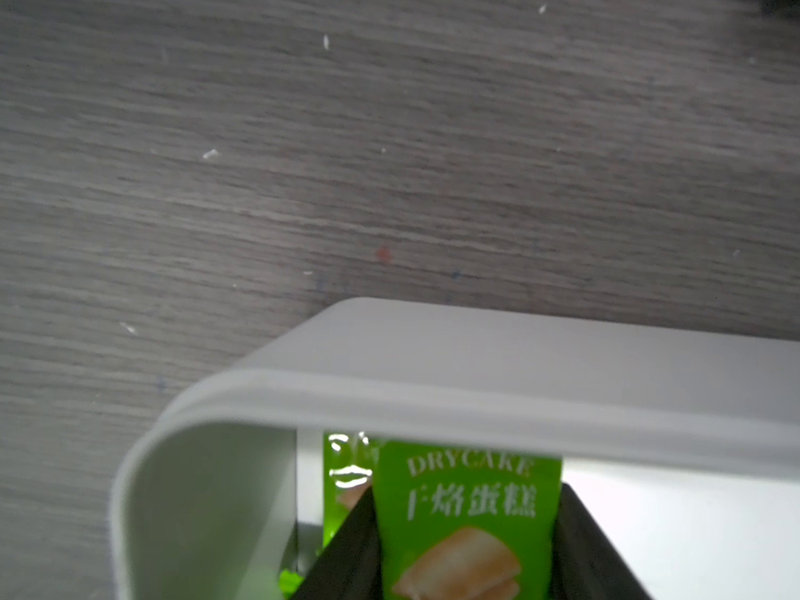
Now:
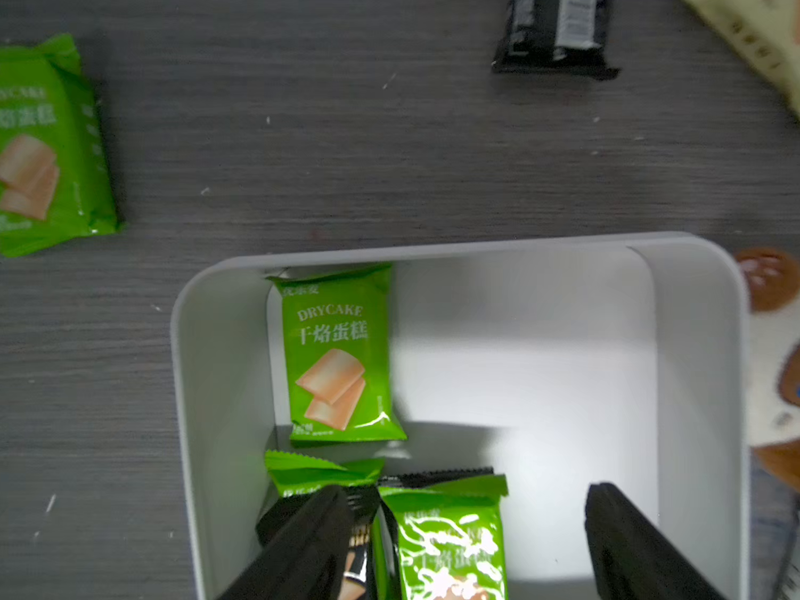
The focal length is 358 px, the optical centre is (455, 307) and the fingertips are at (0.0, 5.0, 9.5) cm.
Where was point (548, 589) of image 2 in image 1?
out of view
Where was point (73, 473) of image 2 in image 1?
[13, 526]
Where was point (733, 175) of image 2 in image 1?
out of view
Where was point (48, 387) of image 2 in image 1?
out of view
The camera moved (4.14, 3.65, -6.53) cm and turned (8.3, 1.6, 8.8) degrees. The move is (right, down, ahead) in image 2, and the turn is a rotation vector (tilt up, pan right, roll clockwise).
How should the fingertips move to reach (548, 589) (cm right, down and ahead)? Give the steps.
In image 1: out of view, so can't triangulate
Depth by eye ≈ 17.7 cm
Right of the camera ≈ 4.6 cm
Down from the camera ≈ 13.1 cm
Offset = (right, down, depth) - fingertips = (4.6, 13.1, 17.7) - (0.0, 5.0, 9.5) = (4.6, 8.1, 8.2) cm
Between the fingers? no
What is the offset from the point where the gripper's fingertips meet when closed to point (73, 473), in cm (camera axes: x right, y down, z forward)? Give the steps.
In image 1: (13, 526)
Lens distortion: small
With the camera's turn undone = (13, 526) rotated by (-8.3, -1.6, -8.8) degrees = (-23, 696)
Disparity in y = 696 - 473 = 223 px
Pixels from centre = 696 - 307 = 389 px
Depth = (focal length * move down - pixels from centre * move ahead) / disparity = (358 * 3.65 - 389 * (-6.53)) / 223 = (1306.7 - (-2540.17)) / 223 = 3846.87 / 223 = 17.3 cm
Right of the camera ≈ -18.6 cm
Down from the camera ≈ 7.5 cm
Offset = (right, down, depth) - fingertips = (-18.6, 7.5, 17.3) - (0.0, 5.0, 9.5) = (-18.6, 2.5, 7.8) cm
Between the fingers? no
